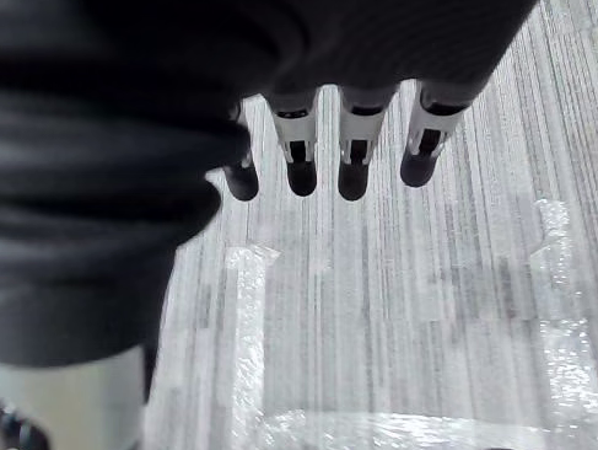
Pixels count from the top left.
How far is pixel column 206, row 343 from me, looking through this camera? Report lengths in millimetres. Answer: Looks like 691 mm.
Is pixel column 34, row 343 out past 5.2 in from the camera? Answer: No.
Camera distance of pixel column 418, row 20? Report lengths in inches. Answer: Somewhere near 3.1 in.
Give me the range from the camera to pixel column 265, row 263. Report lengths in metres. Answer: I'd estimate 0.687 m.
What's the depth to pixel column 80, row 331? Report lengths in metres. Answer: The depth is 0.056 m.
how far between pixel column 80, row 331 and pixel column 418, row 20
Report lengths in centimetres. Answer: approx 8.2 cm
